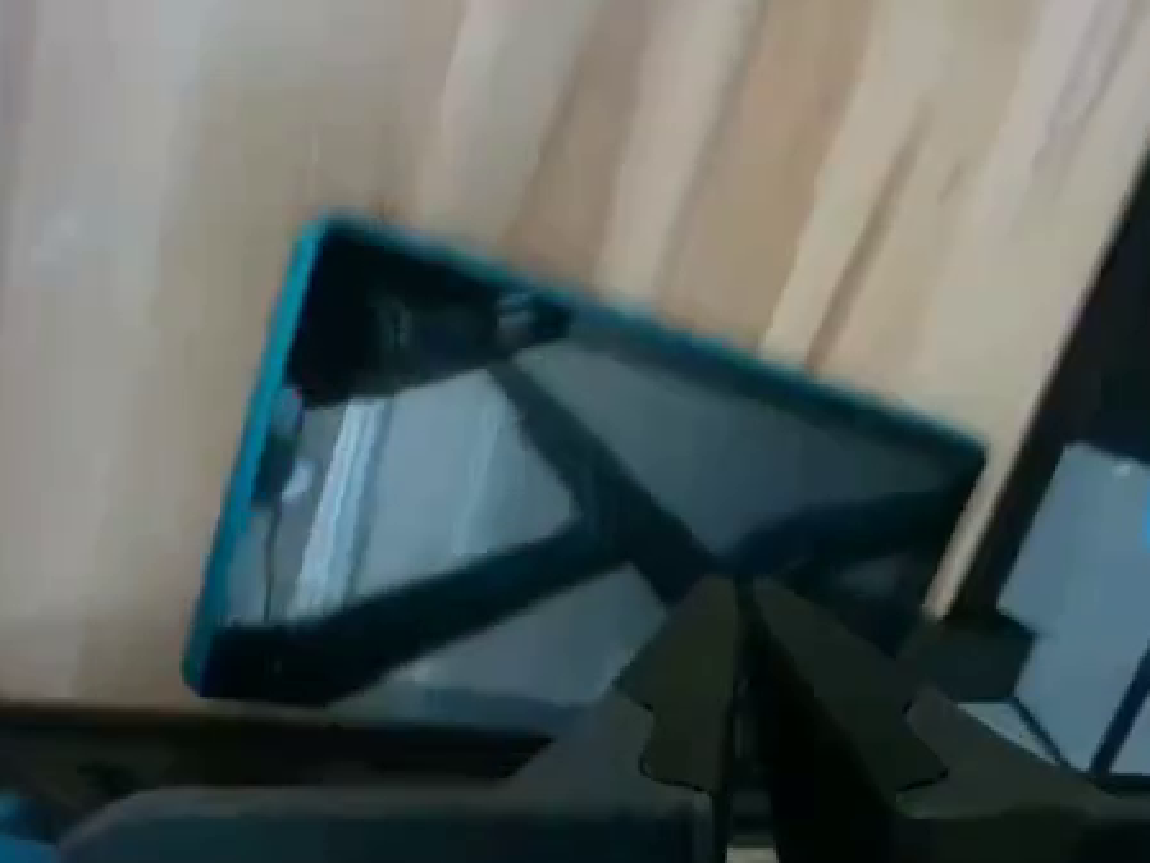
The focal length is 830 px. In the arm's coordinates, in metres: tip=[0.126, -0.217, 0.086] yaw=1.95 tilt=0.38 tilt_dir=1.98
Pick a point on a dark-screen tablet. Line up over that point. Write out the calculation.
Dark-screen tablet: at (575, 487)
Spot straight below the gripper: (538, 414)
Error right in the picture ≈ 0.008 m
Error up in the picture ≈ -0.020 m
Picture right, in the arm's axes = (cos(yaw), sin(yaw)) = (cos(1.95), sin(1.95)) = (-0.370, 0.929)
Picture up, in the arm's axes = (-sin(yaw), cos(yaw)) = (-0.929, -0.370)
Move = error right × picture right + error up × picture up = 0.008 × (-0.370, 0.929) + (-0.020) × (-0.929, -0.370) = (0.016, 0.015) m
Goal = tip + move = (0.126, -0.217) + (0.016, 0.015) = (0.142, -0.202) m
Length of the move = √(0.016² + 0.015²) = 0.022 m
Lined up before moving (within 0.02 m)? 0.022 ≥ 0.02, so no
